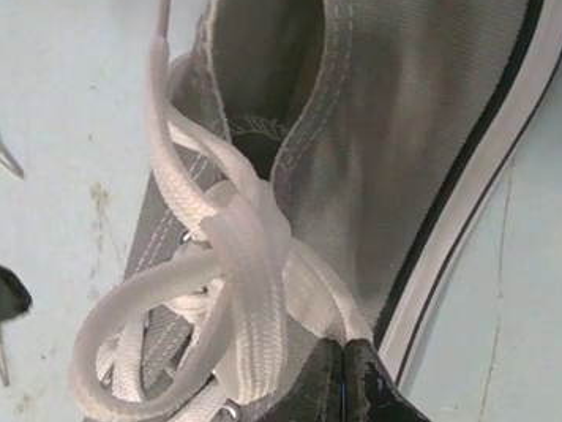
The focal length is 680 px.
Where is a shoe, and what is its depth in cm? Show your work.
Pixel: (341, 108)
Edge pixels: (145, 132), (472, 216)
Size in pixels = √((472 - 145)² + (216 - 132)²) = 338 px
Actual size ≈ 7.7 cm
Depth = focal length · actual size / size in pixels = 680 · 7.7 / 338 = 15.5 cm
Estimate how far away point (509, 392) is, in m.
0.18
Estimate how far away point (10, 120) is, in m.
0.29
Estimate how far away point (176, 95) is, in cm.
14.7
